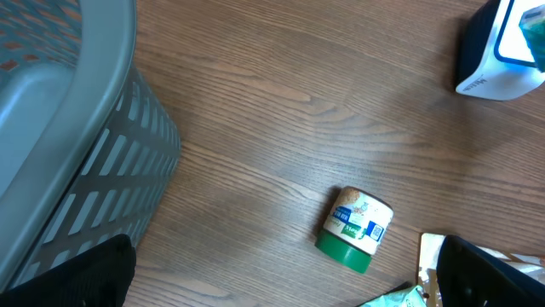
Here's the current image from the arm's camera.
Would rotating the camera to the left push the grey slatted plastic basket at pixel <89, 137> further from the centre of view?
No
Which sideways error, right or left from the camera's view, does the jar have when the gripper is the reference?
Right
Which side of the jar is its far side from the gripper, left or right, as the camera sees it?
Right
